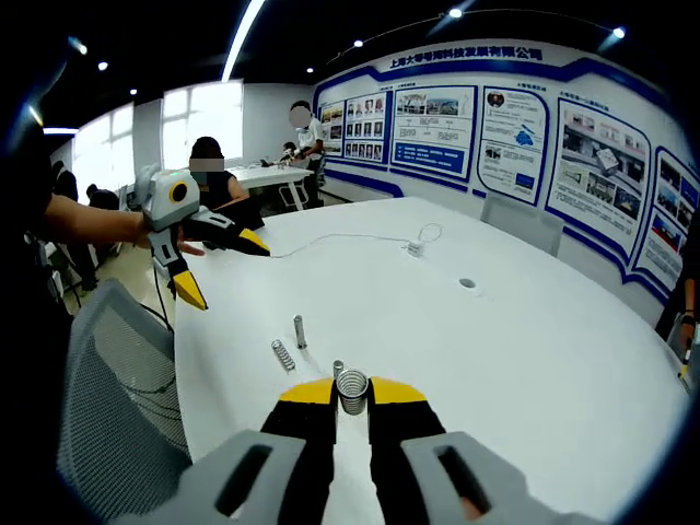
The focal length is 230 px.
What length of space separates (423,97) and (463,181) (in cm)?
111.3

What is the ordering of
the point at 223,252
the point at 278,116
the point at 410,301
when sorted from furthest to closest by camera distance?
the point at 278,116 > the point at 223,252 > the point at 410,301

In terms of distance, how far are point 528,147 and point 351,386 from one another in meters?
2.252

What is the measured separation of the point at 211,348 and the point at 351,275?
1.053 ft

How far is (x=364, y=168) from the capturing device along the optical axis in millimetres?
3332

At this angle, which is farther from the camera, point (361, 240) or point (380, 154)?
point (380, 154)

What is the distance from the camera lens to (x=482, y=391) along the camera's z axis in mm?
253

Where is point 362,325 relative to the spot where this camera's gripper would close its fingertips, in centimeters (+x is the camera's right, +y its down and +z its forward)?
(1.0, 2.8, 24.7)

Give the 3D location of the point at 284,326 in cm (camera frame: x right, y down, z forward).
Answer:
(-11.3, 9.1, 35.9)

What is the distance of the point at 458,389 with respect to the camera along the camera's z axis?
0.853ft

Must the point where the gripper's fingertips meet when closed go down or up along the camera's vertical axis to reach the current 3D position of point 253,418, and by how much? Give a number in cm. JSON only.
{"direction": "down", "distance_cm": 11.4}

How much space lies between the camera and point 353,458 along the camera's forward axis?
0.605 feet

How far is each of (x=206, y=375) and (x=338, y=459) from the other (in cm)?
21.2

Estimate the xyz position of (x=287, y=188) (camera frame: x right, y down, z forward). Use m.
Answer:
(-0.742, -0.912, 2.370)

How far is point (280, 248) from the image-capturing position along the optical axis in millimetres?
608

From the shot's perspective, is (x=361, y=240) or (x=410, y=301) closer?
(x=410, y=301)

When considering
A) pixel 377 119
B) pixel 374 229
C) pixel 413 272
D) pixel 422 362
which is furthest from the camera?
pixel 377 119

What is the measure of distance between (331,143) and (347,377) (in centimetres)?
449.1

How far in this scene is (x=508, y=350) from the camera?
0.313 metres

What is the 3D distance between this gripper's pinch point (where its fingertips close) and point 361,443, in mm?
148

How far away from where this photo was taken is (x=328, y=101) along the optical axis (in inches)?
137.98

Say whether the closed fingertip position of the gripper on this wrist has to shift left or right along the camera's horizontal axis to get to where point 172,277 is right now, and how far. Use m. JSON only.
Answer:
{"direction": "left", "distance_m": 0.189}

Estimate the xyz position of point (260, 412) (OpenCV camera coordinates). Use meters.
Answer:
(-0.112, 0.171, 0.223)

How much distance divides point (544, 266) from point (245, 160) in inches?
190.61

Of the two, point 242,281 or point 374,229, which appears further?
point 374,229

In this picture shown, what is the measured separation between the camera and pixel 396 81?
2.201m

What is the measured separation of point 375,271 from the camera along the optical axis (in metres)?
0.523
